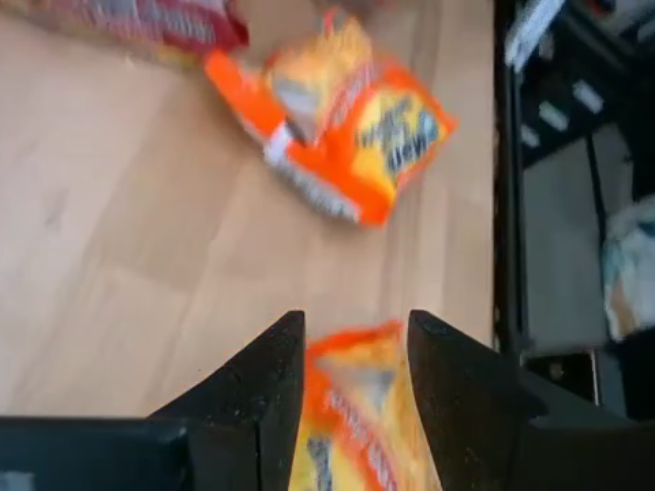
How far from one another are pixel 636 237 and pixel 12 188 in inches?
95.22

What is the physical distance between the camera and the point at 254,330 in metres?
0.201

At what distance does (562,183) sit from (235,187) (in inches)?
89.18

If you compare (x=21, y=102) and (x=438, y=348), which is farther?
(x=21, y=102)

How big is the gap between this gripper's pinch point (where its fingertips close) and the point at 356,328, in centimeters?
12.5

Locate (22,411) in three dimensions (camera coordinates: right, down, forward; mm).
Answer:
(-105, 57, 147)

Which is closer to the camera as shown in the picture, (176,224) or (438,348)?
(438,348)

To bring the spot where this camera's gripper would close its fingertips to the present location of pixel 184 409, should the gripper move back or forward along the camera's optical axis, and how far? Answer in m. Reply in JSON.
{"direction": "back", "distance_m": 0.050}

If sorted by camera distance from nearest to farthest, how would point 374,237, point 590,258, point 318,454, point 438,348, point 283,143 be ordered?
point 438,348 < point 318,454 < point 283,143 < point 374,237 < point 590,258

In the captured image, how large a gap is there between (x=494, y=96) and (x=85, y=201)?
36.0cm

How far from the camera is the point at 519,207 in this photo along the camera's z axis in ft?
1.146

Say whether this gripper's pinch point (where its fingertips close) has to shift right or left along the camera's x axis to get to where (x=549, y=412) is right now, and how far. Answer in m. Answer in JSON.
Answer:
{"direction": "right", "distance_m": 0.023}

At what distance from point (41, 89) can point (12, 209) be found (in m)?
0.058

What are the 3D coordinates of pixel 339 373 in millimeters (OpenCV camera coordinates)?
(5, 53, 184)

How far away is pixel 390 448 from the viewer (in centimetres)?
17.6

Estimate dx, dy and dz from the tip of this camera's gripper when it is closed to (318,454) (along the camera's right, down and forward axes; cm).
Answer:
(-1.0, 5.5, 4.8)

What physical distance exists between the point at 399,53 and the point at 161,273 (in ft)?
0.839

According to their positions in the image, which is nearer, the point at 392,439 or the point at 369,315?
the point at 392,439

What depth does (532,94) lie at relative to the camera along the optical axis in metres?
0.564

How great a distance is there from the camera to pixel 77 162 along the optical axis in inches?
7.29

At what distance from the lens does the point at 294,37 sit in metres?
0.285

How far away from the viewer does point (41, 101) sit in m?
0.186

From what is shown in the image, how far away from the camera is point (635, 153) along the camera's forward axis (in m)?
2.544

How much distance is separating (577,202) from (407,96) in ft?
7.249

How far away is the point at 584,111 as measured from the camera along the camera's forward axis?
22.39 inches

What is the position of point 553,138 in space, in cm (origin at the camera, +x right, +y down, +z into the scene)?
(30.8, -14.6, 61.2)

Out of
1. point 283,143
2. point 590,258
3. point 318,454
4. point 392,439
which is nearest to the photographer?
point 318,454
